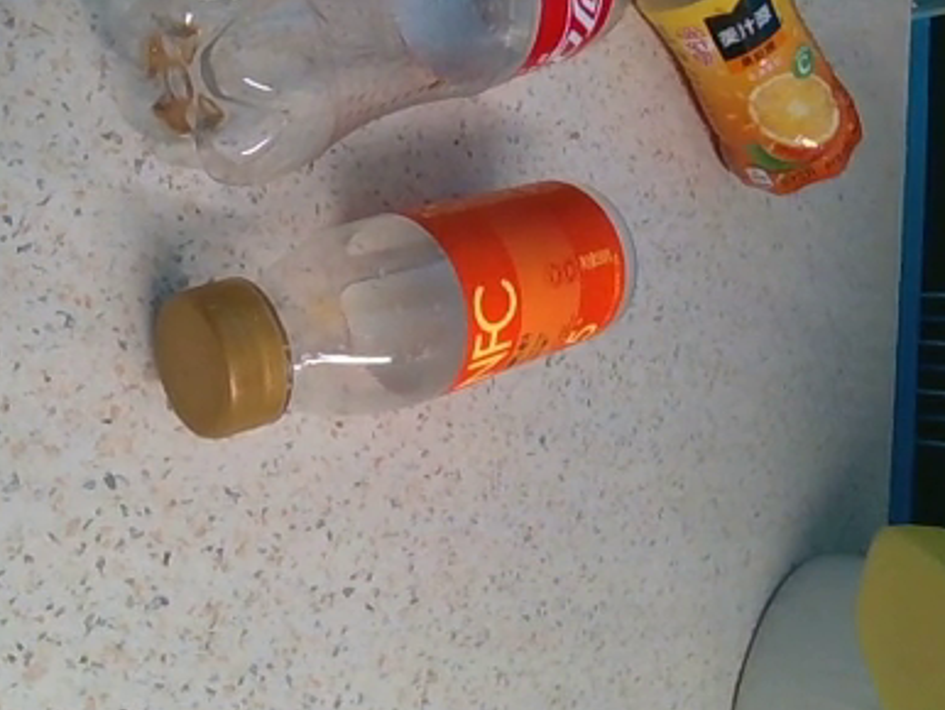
Using a camera frame where z increases straight out from the lens, is the z value of the juice bottle located at (779, 113) smaller than that of the NFC bottle located at (395, 309)?
Answer: No.
If a person has spotted the NFC bottle located at (395, 309), is looking leftward in the picture the right advice for finding the juice bottle located at (779, 113)?
Answer: No.
If the arm on the image's right takes whichever of the two is further right, which does it take, the NFC bottle located at (395, 309) or the juice bottle located at (779, 113)?
Answer: The juice bottle.
